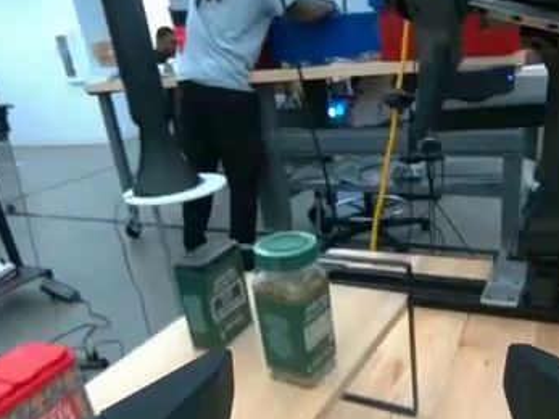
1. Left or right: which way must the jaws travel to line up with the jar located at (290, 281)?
Left
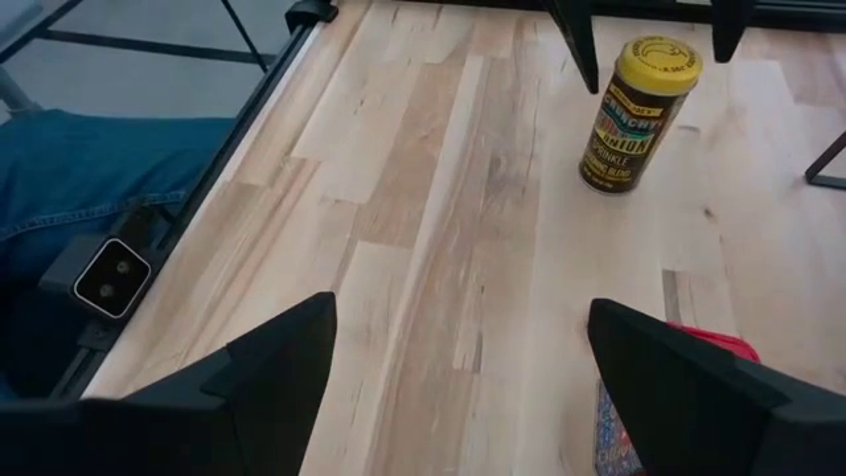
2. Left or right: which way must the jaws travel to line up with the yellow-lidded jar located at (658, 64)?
Right
